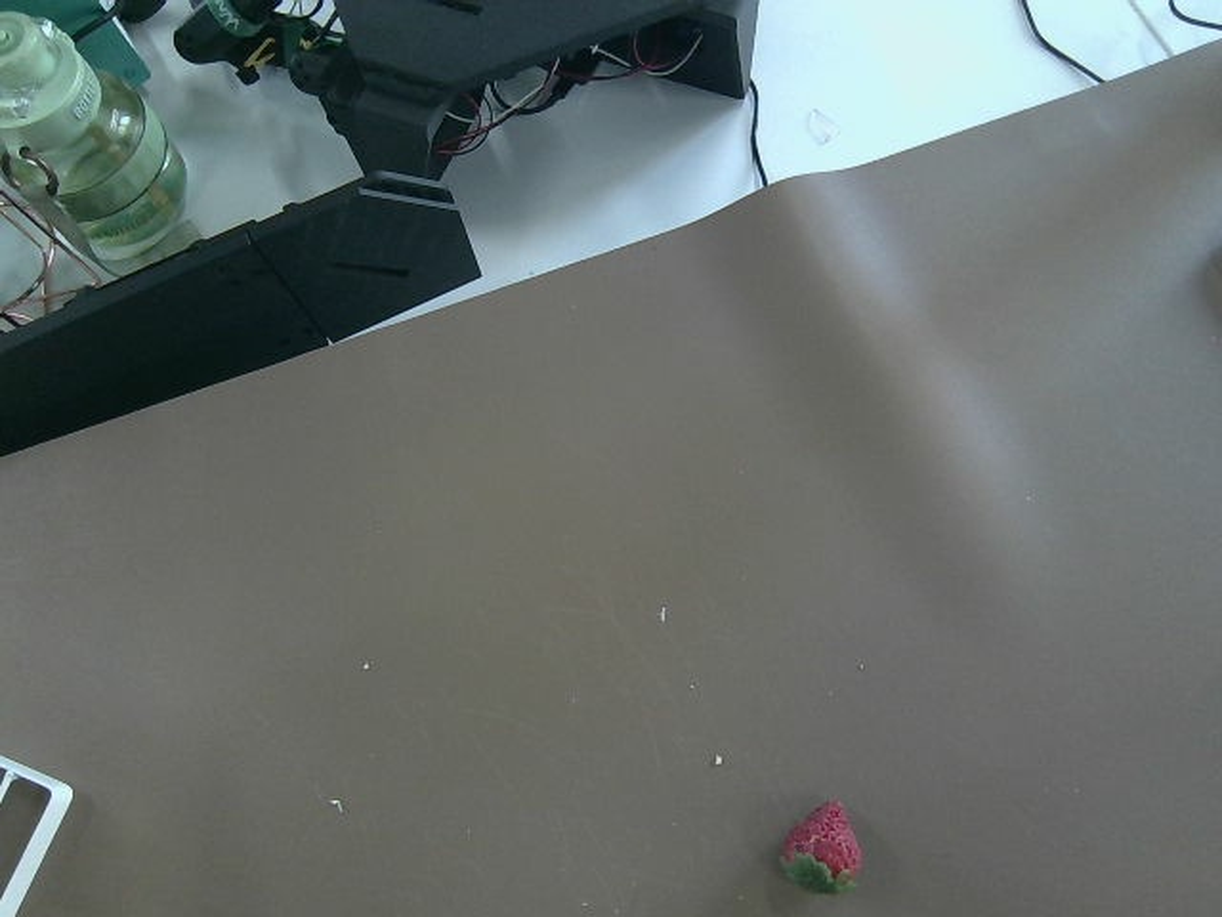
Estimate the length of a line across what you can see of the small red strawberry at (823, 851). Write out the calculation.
Physical span ~ 3.2 cm
Edge pixels: (783, 867), (854, 839)
Apparent span = sqrt((854 - 783)**2 + (867 - 839)**2) = 76 px
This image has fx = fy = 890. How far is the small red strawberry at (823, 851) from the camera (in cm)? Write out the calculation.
Depth = focal length * physical span / apparent span = 890 * 3.2 / 76 = 37.5 cm
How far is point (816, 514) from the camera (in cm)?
44.3
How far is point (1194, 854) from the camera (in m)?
0.385
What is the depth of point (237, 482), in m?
0.465
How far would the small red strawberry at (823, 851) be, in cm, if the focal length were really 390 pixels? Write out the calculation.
Depth = focal length * physical span / apparent span = 390 * 3.2 / 76 = 16.4 cm
